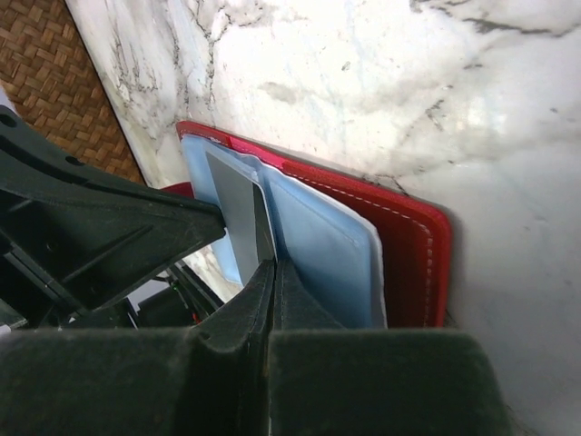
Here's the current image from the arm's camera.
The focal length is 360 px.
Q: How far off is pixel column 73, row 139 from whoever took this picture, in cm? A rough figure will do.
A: 34cm
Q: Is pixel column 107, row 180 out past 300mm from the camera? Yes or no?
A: no
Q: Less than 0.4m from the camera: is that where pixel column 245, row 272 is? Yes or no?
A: yes
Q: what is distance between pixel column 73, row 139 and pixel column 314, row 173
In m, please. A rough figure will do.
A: 0.33m
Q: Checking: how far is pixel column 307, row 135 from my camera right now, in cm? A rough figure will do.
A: 11cm
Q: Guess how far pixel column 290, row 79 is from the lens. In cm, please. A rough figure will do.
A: 10cm
